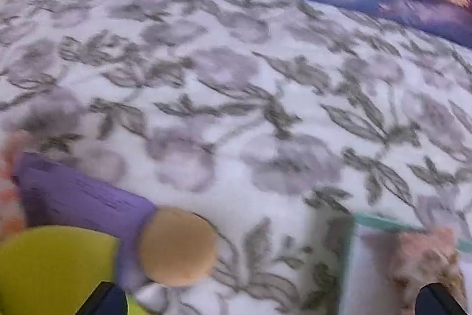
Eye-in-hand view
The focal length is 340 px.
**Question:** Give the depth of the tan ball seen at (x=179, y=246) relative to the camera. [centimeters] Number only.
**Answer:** 20.1

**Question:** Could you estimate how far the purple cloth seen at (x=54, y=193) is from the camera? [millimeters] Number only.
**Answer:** 173

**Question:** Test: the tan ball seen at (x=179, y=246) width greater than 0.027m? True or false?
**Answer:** true

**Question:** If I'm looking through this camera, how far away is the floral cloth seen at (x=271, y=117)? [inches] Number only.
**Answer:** 11.0

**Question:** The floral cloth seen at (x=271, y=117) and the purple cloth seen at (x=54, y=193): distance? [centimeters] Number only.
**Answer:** 17.7

